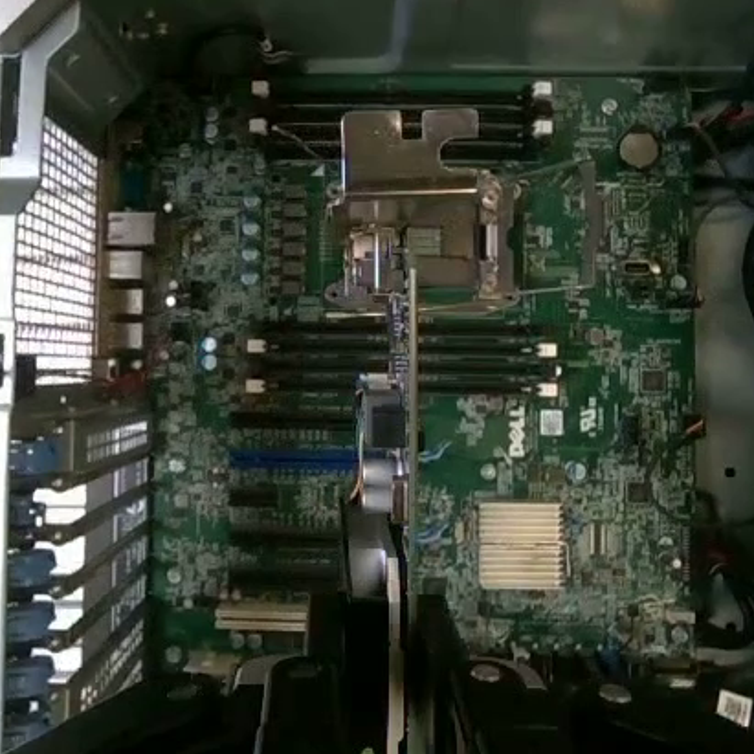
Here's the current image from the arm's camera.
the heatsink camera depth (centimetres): 36.5
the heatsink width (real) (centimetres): 4.3
